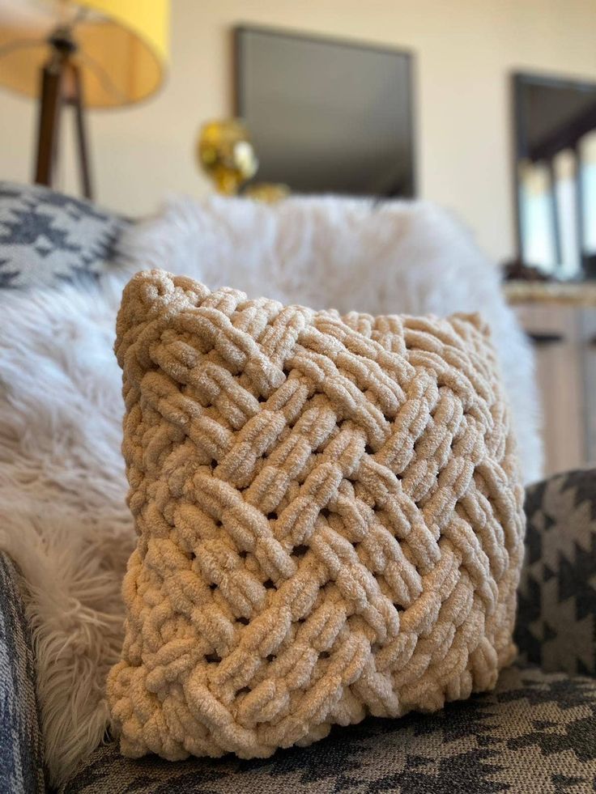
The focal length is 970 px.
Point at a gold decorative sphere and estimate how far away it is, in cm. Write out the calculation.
Pixel: (227, 154)
Edges: (217, 121), (236, 194)
Apparent size = sqrt((236 - 217)^2 + (194 - 121)^2) = 75 px
Actual size: about 19.2 cm
Depth = focal length * actual size / apparent size = 970 * 19.2 / 75 = 248.3 cm
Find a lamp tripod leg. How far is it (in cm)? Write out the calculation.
Pixel: (82, 134)
Edges: (74, 65), (87, 197)
Apparent size = sqrt((87 - 74)^2 + (197 - 65)^2) = 133 px
Actual size: about 31.1 cm
Depth = focal length * actual size / apparent size = 970 * 31.1 / 133 = 226.8 cm
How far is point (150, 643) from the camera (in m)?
1.179
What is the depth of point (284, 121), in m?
2.881
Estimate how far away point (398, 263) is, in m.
1.653
